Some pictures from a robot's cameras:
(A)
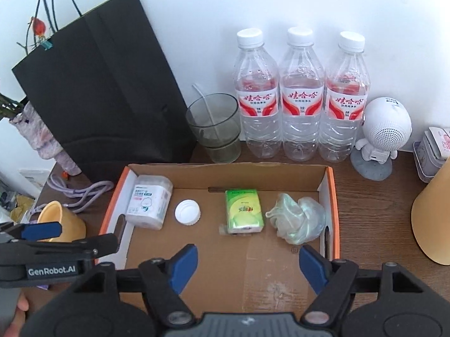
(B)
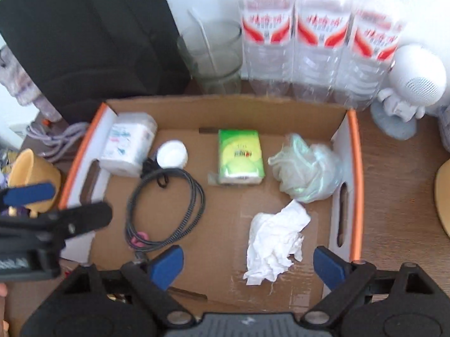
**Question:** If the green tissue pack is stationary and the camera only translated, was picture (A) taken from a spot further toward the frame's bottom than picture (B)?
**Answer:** No

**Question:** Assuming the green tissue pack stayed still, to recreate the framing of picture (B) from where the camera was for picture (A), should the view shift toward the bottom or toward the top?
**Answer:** Toward the bottom

